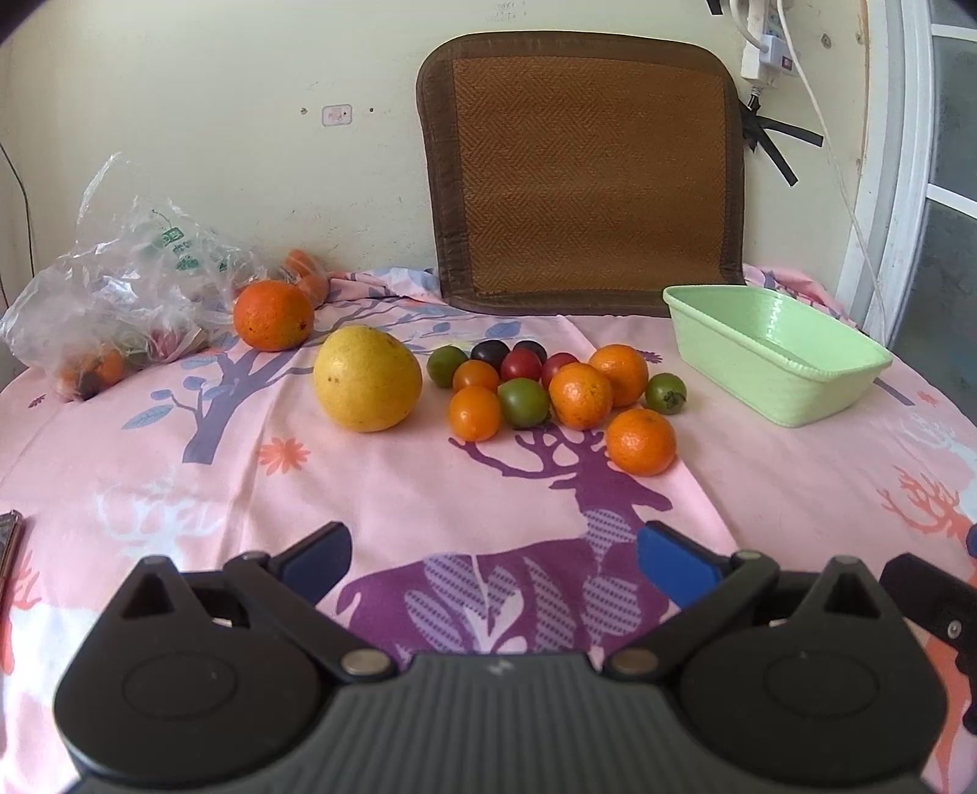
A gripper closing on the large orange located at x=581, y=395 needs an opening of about 3.5cm.
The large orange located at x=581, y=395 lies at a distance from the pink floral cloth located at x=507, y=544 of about 9.7cm.
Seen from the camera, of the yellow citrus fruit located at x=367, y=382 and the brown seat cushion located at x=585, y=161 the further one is the brown seat cushion.
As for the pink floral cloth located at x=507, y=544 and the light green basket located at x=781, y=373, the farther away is the light green basket.
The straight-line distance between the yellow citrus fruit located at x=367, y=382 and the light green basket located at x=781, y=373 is 25.2cm.
